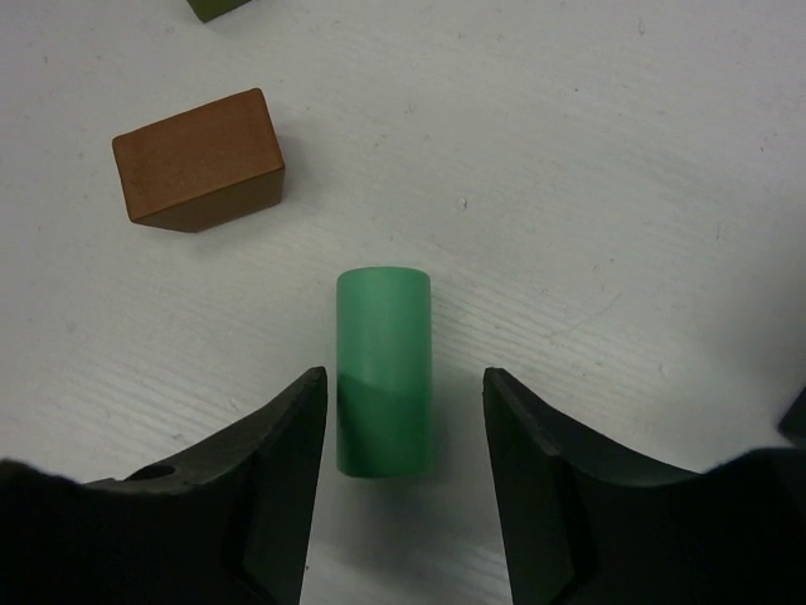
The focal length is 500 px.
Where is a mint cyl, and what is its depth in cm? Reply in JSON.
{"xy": [384, 372], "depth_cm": 13.6}
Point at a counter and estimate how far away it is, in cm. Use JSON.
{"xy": [605, 189], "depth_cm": 16.8}
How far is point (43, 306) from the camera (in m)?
0.18
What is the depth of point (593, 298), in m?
0.16
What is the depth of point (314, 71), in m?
0.18
